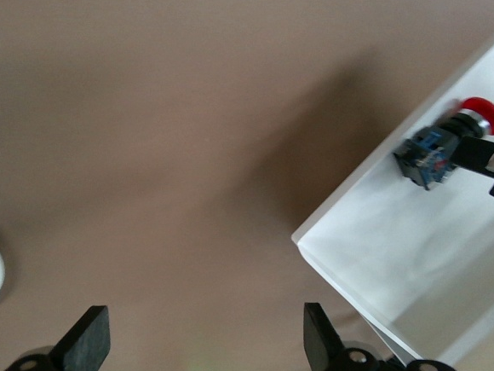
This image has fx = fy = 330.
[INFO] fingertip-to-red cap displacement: 21.6 centimeters to the right; 12.1 centimeters up; 11.9 centimeters forward
